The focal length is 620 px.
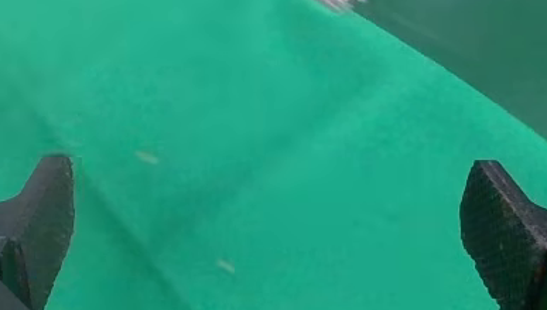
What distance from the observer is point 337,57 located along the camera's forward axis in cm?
64.2

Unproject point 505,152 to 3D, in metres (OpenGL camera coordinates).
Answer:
(0.203, 0.003, -0.556)

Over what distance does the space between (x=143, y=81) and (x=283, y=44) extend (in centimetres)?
15.8

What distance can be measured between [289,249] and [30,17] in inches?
18.09

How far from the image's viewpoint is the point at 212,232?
566mm

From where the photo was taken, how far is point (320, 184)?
0.572 m

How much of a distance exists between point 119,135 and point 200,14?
0.174 metres

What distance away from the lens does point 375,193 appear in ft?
1.828

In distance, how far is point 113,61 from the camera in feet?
2.263

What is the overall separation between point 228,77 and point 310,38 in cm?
9.7

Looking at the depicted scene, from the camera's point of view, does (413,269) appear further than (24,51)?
No

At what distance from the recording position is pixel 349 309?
509 mm

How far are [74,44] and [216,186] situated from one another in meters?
0.273

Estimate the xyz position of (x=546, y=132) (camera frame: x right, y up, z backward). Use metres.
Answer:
(0.243, 0.021, -0.566)

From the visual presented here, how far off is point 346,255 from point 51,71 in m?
0.405

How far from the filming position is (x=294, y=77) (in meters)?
0.639

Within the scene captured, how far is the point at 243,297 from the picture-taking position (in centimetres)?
52.8

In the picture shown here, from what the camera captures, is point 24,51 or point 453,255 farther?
point 24,51

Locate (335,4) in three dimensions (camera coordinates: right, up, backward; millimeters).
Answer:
(67, 165, -680)

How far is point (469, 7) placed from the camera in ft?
2.150
